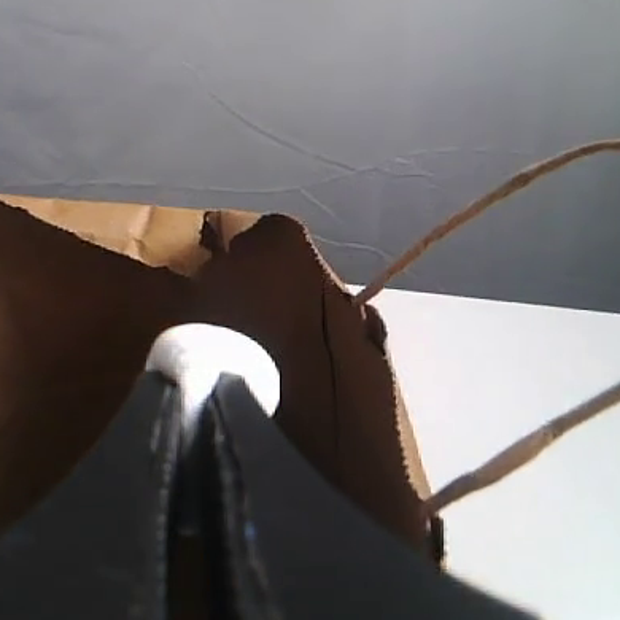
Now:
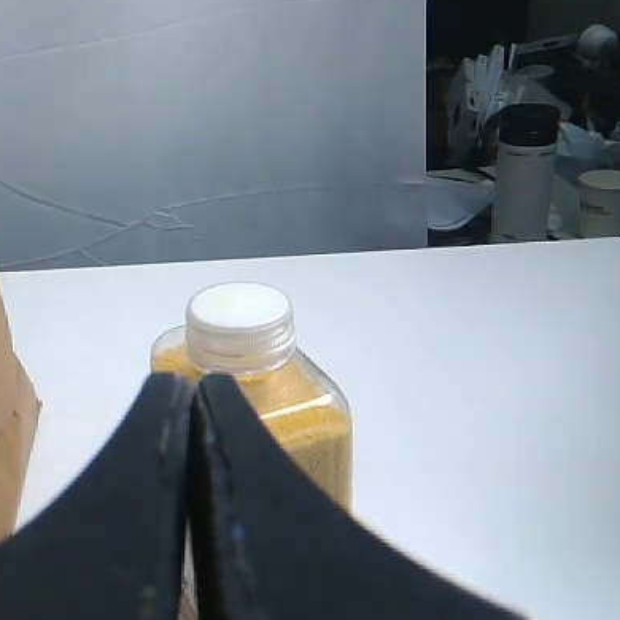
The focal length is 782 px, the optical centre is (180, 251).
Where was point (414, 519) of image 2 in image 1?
out of view
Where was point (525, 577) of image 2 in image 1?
out of view
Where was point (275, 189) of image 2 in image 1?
[549, 156]
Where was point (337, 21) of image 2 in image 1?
out of view
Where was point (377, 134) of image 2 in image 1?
out of view
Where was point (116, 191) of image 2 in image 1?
[355, 133]
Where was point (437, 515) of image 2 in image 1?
out of view
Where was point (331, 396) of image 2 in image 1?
out of view
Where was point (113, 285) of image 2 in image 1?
hidden
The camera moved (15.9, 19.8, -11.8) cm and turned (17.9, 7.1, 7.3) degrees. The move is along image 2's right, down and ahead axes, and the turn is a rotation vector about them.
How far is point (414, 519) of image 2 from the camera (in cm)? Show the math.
In image 1: out of view, so can't triangulate
Depth ≈ 40.3 cm
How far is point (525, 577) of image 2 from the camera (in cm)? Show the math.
In image 1: out of view, so can't triangulate
Depth ≈ 36.5 cm
